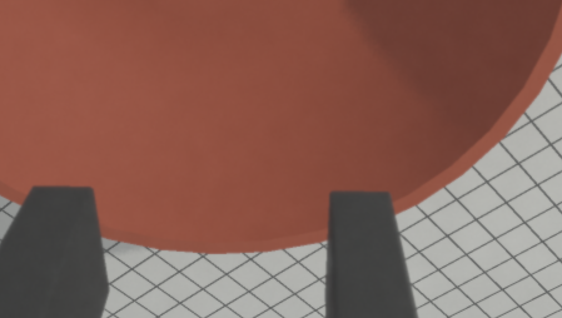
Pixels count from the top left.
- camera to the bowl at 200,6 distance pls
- 145 mm
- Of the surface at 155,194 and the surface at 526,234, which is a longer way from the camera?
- the surface at 526,234
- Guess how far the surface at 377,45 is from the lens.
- 144 mm
